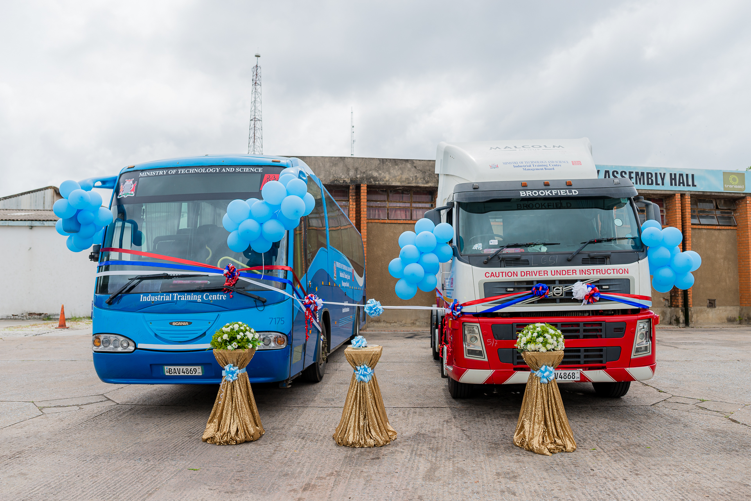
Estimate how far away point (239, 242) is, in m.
4.805
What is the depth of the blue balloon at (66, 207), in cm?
538.7
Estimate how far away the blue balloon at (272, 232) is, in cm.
481.2
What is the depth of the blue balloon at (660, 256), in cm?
538.3
